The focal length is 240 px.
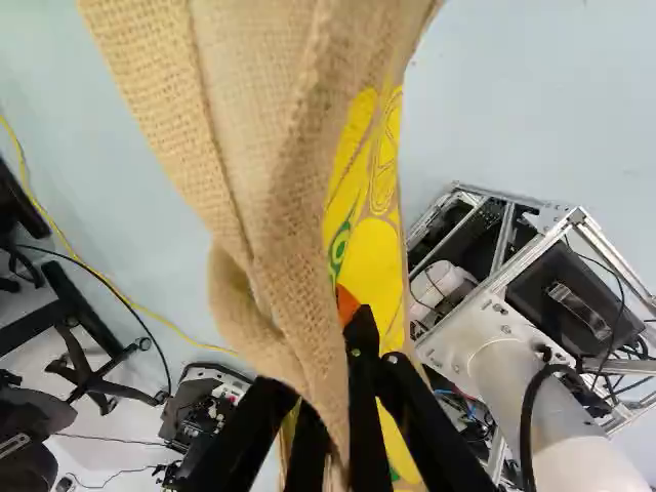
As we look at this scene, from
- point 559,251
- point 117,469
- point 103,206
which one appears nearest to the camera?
point 559,251

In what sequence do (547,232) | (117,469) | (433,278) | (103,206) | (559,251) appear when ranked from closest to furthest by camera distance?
(547,232)
(559,251)
(433,278)
(103,206)
(117,469)

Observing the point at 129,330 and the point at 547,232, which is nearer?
the point at 547,232

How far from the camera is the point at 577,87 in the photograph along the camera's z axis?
74.4 centimetres

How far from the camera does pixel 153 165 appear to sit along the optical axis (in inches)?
36.13

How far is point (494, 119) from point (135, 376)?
208.3cm

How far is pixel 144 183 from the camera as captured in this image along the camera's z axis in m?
0.95

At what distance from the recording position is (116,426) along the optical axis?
154.6 cm

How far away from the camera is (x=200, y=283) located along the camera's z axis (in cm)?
110.4

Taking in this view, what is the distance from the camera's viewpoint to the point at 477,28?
717 mm

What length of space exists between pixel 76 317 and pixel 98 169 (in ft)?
2.45

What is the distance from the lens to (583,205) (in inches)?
34.03

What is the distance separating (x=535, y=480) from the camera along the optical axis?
0.943 ft

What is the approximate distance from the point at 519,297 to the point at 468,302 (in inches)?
4.60

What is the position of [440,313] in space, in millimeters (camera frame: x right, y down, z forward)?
(241, 136, 578)

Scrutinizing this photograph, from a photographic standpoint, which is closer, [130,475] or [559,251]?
[559,251]

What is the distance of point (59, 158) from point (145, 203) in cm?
36.6

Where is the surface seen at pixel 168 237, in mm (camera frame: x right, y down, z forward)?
(-713, -77, 1028)

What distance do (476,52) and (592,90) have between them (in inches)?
15.50

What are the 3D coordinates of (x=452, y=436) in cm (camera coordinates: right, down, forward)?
(4.2, 6.7, 9.0)

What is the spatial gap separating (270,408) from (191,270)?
1.15 metres

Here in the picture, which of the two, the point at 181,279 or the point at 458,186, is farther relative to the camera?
the point at 181,279

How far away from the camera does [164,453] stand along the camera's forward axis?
5.226 ft
